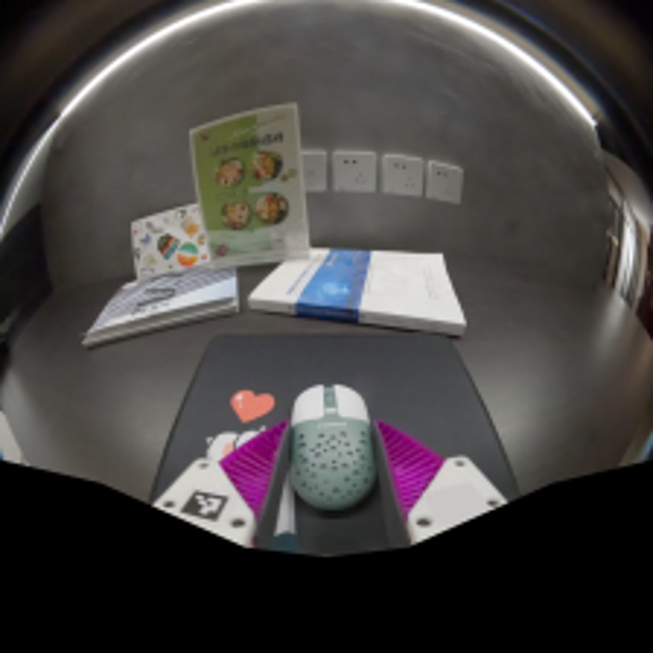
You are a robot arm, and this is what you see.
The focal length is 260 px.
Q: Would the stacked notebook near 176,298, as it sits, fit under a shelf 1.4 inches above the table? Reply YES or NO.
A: YES
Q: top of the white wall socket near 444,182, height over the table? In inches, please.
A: 9 inches
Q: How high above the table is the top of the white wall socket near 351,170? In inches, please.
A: 9 inches
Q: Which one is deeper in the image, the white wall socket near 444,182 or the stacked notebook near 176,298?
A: The white wall socket
